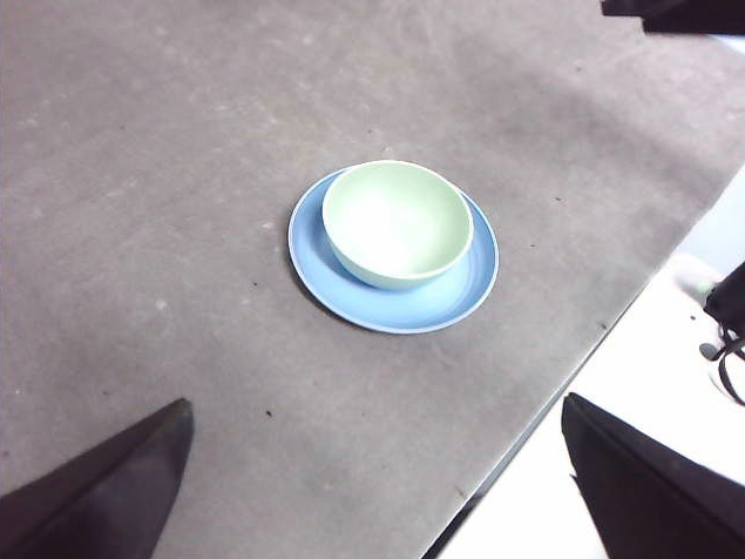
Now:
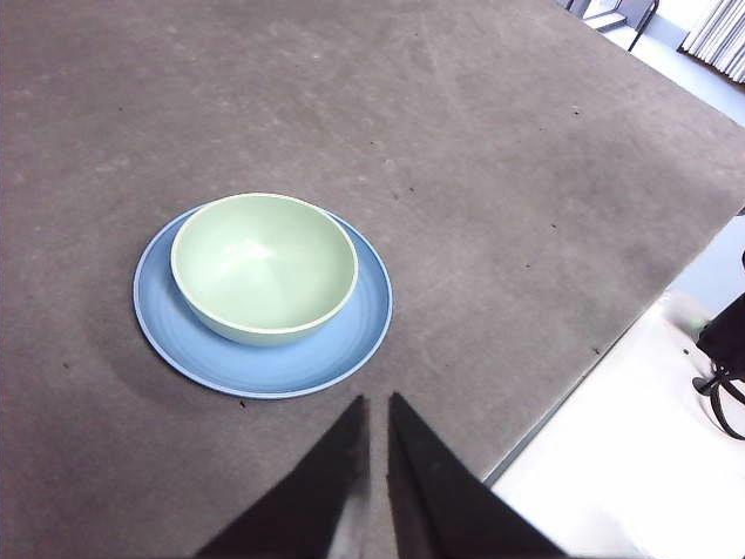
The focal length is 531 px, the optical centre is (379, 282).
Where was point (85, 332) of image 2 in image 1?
[119, 361]
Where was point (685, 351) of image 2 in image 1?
[692, 317]
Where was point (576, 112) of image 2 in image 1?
[578, 67]
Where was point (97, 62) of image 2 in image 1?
[93, 79]
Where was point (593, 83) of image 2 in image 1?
[595, 32]
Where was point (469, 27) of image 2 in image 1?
out of view
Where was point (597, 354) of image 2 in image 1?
[604, 328]
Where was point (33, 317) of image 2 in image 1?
[70, 351]
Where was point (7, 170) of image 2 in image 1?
[25, 206]
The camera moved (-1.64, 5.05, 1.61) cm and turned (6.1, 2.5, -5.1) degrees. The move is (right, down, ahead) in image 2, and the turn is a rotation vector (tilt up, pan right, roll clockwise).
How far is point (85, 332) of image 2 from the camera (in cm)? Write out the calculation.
Same point in image 1: (119, 361)
Lens distortion: small
With the camera's turn undone = (119, 361) rotated by (-6.1, -2.5, 5.1) degrees = (75, 397)
Shift in y = 397 − 332 = 65 px
Pixels from centre = 397 − 282 = 115 px
Depth = (focal length × move down − pixels from centre × move ahead) / shift = (531 × 5.05 − 115 × 1.61) / 65 = (2681.55 − 185.15) / 65 = 2496.4 / 65 = 38.4 cm
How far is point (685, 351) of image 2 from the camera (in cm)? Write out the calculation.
Same point in image 1: (692, 317)
Lens distortion: small
With the camera's turn undone = (692, 317) rotated by (-6.1, -2.5, 5.1) degrees = (659, 399)
Shift in y = 399 − 351 = 48 px
Pixels from centre = 399 − 282 = 117 px
Depth = (focal length × move down − pixels from centre × move ahead) / shift = (531 × 5.05 − 117 × 1.61) / 48 = (2681.55 − 188.37) / 48 = 2493.18 / 48 = 51.9 cm
